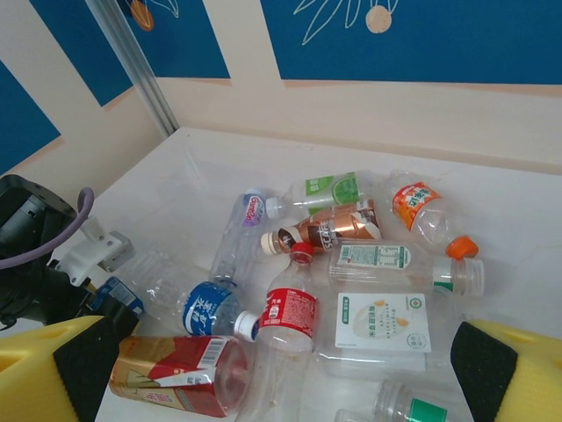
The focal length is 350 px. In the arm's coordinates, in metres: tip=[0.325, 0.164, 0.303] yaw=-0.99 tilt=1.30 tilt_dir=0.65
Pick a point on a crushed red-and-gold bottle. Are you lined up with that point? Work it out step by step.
Crushed red-and-gold bottle: pixel (171, 373)
Spot straight below the gripper: below the image
Gap right in the image ~ -0.168 m
Gap up in the image ~ 0.091 m
Image right, in the arm's axes = (cos(yaw), sin(yaw)) = (cos(-0.99), sin(-0.99)) = (0.549, -0.836)
Image up, in the arm's axes = (-sin(yaw), cos(yaw)) = (0.836, 0.549)
Move = gap right * image right + gap up * image up = -0.168 * (0.549, -0.836) + 0.091 * (0.836, 0.549) = (-0.016, 0.190) m
Goal = tip + move = (0.325, 0.164) + (-0.016, 0.190) = (0.309, 0.354) m
Distance to move = sqrt((-0.016)**2 + 0.190**2) = 0.191 m
Lined up (within 0.02 m)? 0.191 >= 0.02, so no
